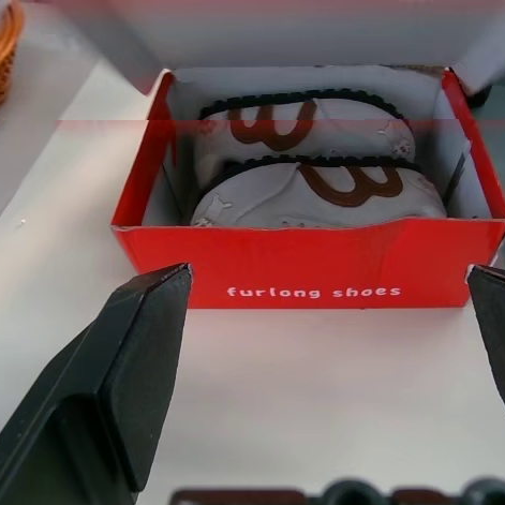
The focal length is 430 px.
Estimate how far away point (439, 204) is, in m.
0.250
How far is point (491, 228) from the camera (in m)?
0.201
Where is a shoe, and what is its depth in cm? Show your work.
Position in the image: (270, 192)
Opposite edges: (206, 192), (436, 192)
Size in the image = 436 - 206 = 230 px
Real size ≈ 13.7 cm
Depth = focal length · real size / size in the image = 430 · 13.7 / 230 = 25.6 cm
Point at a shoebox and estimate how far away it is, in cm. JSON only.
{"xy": [307, 272], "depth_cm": 22.0}
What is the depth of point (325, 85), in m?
0.282
